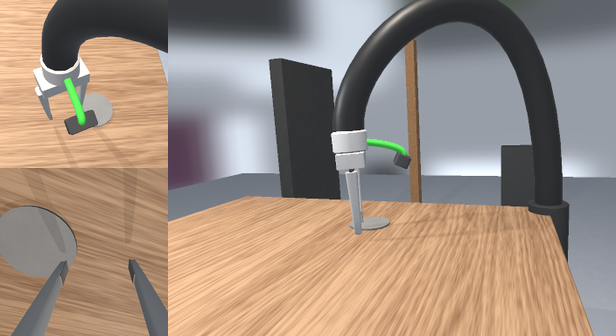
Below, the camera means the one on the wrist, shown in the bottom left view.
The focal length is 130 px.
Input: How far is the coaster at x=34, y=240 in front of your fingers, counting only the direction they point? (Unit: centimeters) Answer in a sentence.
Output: The approach-axis offset between the TCP and the coaster at x=34, y=240 is 1.2 cm.
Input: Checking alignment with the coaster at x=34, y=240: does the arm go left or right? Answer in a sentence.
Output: To bring the tool in line with the coaster at x=34, y=240, nudge it left.
